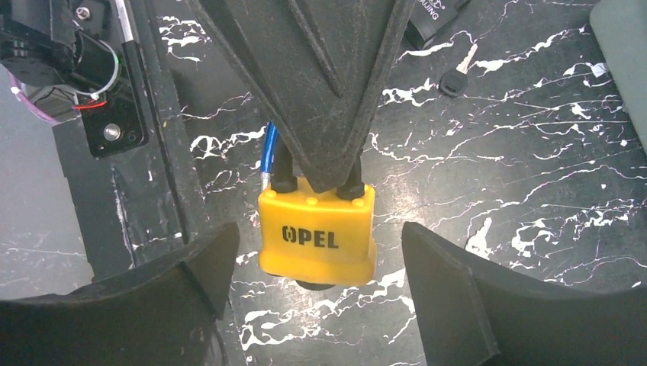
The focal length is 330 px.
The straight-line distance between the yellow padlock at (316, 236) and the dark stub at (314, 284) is three centimetres.
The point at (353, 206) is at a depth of twelve centimetres.
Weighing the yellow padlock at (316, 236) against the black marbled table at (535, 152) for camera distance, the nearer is the yellow padlock.
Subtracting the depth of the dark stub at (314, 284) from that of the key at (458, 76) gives twenty-one centimetres.
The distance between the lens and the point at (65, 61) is thirty centimetres.
